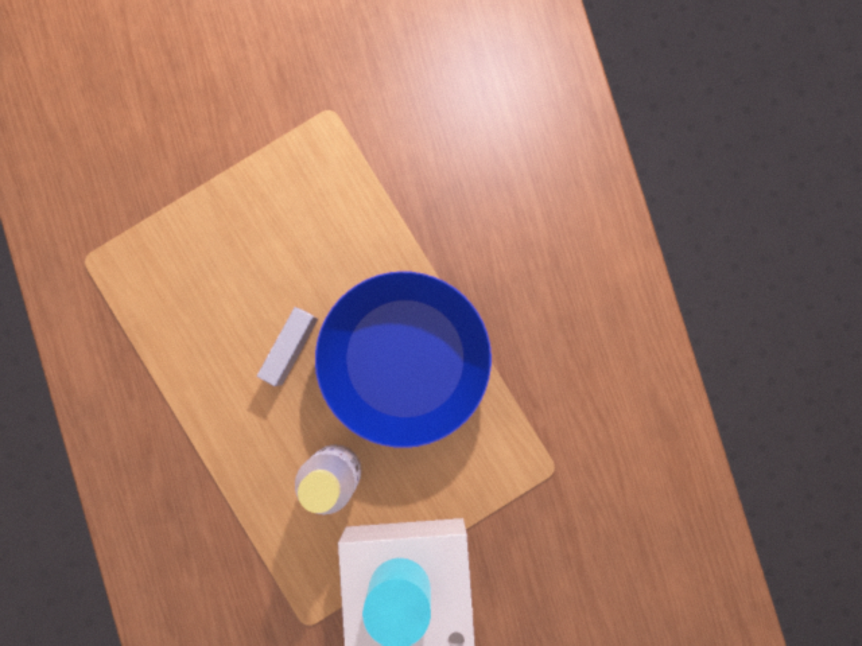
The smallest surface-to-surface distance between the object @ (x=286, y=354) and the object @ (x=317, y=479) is 66 mm.
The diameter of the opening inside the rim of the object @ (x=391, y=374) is 141 mm.
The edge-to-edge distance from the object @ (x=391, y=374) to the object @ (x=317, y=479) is 21 mm.
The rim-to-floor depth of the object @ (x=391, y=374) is 53 mm.
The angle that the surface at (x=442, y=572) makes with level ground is 0°.
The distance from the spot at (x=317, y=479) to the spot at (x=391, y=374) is 140 mm.
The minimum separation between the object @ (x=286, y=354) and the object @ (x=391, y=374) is 15 mm.
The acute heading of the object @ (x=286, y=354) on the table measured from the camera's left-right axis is 62°.
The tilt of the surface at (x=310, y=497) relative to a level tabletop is 0°.
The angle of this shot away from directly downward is 2°.
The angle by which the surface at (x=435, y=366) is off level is 0°.
